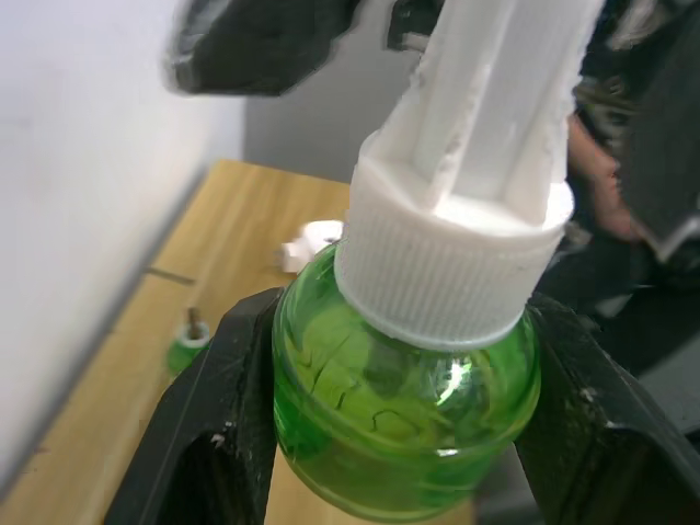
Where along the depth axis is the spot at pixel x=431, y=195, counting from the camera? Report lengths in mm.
roughly 53 mm

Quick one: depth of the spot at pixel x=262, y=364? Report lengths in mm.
roughly 68 mm

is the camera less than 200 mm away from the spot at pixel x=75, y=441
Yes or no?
no

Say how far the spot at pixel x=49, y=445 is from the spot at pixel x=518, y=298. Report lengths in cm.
roughly 35.0 cm

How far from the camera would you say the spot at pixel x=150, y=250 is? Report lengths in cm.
roughly 39.5 cm

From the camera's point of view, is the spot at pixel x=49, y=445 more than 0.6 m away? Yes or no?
no

